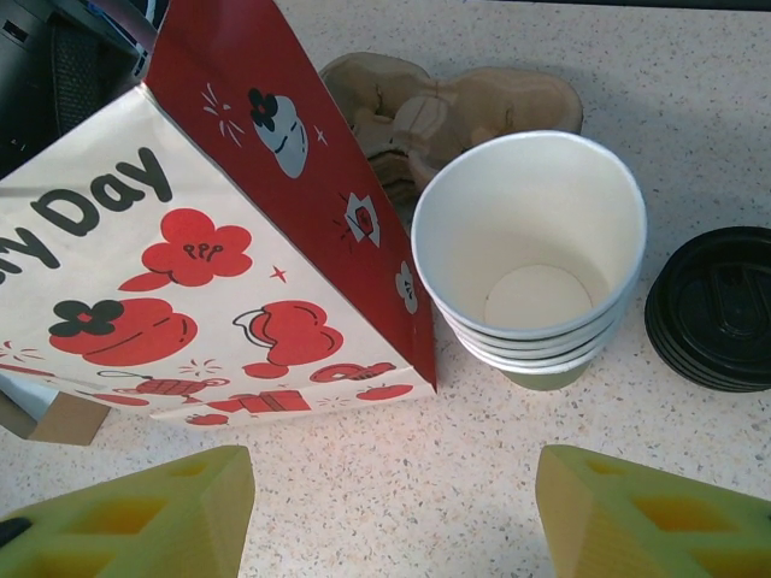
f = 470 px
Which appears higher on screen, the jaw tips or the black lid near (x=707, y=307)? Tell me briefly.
In the 2D image, the black lid near (x=707, y=307) appears higher than the jaw tips.
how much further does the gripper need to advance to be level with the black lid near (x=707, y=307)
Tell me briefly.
17.6 centimetres in the pointing direction.
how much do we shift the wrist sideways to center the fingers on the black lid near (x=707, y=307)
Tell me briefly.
18.7 centimetres to the right, roughly.
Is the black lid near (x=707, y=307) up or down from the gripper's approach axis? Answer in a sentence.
Move down.
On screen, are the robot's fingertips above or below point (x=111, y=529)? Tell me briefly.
The robot's fingertips appear above point (x=111, y=529) in the picture.
